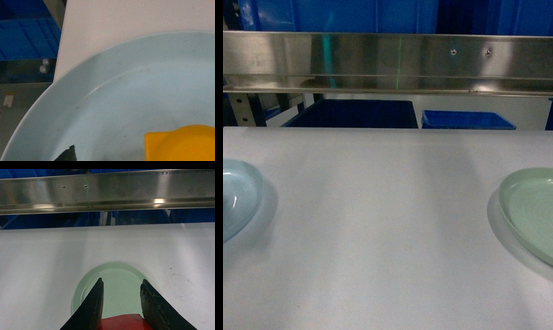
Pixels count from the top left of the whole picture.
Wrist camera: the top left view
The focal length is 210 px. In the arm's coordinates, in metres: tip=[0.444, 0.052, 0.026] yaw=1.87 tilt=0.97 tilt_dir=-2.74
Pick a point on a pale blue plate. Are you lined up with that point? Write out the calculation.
Pale blue plate: pixel (125, 86)
Where the gripper would land if it went straight down: (141, 157)
Error right in the image ≈ -0.007 m
Error up in the image ≈ 0.044 m
Image right, in the arm's axes = (cos(yaw), sin(yaw)) = (cos(1.87), sin(1.87)) = (-0.295, 0.956)
Image up, in the arm's axes = (-sin(yaw), cos(yaw)) = (-0.956, -0.295)
Move = error right × image right + error up × image up = -0.007 × (-0.295, 0.956) + 0.044 × (-0.956, -0.295) = (-0.040, -0.020) m
Target = tip + move = (0.444, 0.052) + (-0.040, -0.020) = (0.404, 0.032) m
Length of the move = √((-0.040)² + (-0.020)²) = 0.045 m
Lined up (within 0.02 m)? 0.045 ≥ 0.02, so no
